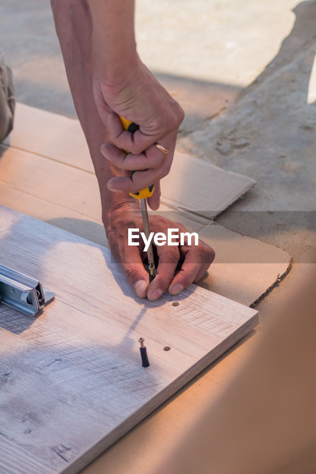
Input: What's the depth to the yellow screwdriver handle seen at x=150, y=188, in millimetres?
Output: 709 millimetres.
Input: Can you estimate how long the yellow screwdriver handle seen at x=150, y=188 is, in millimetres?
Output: 85 millimetres.
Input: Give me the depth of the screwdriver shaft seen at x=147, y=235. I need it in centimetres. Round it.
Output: 76 centimetres.
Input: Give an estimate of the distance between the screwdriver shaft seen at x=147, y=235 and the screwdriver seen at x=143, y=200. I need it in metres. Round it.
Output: 0.05 metres.
